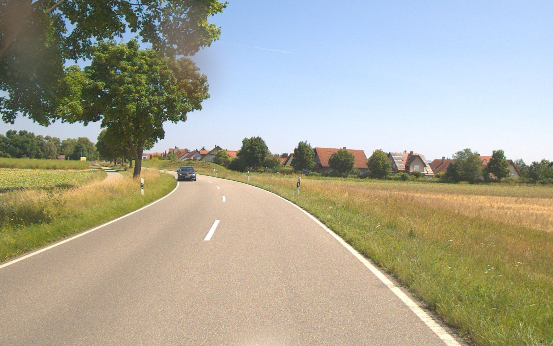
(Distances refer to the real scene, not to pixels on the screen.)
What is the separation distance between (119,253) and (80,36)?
9382mm

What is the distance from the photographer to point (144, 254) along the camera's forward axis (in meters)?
8.99

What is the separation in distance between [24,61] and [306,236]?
7.58 meters

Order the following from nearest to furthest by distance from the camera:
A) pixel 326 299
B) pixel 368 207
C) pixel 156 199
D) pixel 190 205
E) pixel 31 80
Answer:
1. pixel 326 299
2. pixel 31 80
3. pixel 368 207
4. pixel 190 205
5. pixel 156 199

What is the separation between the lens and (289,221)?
569 inches

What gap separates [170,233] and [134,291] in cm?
540

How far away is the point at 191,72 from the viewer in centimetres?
4080

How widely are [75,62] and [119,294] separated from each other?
35.8 ft

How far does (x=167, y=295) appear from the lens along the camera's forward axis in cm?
618

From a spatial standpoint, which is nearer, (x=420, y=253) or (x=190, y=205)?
(x=420, y=253)

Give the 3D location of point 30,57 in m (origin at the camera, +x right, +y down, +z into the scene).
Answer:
(-6.61, -2.96, 13.69)

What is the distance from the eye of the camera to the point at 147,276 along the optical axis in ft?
23.5

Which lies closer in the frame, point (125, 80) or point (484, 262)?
point (484, 262)

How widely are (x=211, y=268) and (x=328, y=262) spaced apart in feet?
6.30

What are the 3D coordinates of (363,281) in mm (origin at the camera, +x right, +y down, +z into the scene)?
(1177, 1404, 6910)

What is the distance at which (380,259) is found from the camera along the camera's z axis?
27.2 ft

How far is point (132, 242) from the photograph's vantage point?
34.1 feet

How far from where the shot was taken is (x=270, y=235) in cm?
1155

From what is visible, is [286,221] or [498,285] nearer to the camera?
[498,285]

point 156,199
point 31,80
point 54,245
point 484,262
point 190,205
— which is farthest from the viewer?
point 156,199

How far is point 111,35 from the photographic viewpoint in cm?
1414

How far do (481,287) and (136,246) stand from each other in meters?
6.50

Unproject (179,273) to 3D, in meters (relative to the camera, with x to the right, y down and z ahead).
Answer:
(-1.40, 1.38, 7.39)
